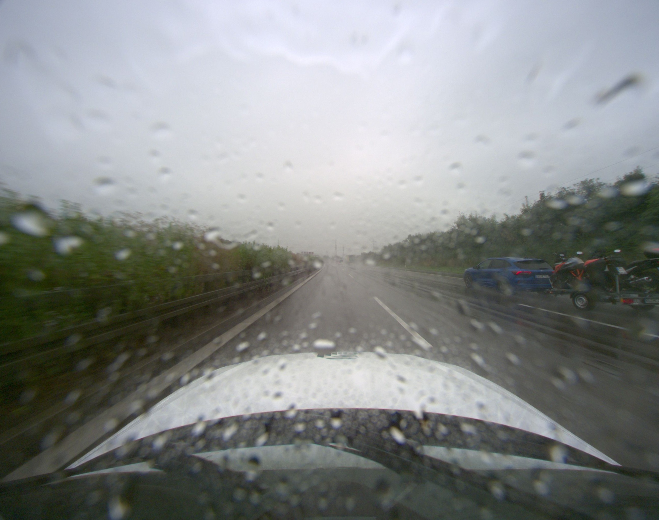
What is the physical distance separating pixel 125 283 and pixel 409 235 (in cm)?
6555

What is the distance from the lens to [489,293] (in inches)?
426

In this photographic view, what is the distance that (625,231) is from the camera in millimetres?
17585

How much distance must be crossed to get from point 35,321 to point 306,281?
1582cm

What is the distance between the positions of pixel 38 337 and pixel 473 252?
126ft

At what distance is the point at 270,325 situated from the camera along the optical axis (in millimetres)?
5803

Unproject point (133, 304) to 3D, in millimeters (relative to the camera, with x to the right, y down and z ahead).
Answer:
(-3153, 716, 3880)

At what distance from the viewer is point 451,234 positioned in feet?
134

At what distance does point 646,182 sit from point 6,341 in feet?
98.4

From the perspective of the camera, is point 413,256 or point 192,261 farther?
point 413,256

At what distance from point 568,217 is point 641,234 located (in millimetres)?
5451

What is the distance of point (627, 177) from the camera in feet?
59.0

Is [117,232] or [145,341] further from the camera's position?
[145,341]

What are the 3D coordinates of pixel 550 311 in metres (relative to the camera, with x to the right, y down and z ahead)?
(6.07, 1.46, 6.93)

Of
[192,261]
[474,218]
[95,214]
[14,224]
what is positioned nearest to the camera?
[14,224]

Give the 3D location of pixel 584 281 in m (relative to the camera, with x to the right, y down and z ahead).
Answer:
(7.58, 0.69, 7.46)

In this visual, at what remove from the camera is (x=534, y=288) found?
345 inches

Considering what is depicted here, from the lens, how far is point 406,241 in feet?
208

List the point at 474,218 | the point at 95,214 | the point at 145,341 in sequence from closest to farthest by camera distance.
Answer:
the point at 95,214 < the point at 145,341 < the point at 474,218

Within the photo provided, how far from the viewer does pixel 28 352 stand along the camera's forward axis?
2.52 meters

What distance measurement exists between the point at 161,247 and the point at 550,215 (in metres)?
30.4

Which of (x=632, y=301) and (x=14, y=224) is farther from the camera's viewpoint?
(x=632, y=301)

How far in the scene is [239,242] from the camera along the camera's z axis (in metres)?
9.84
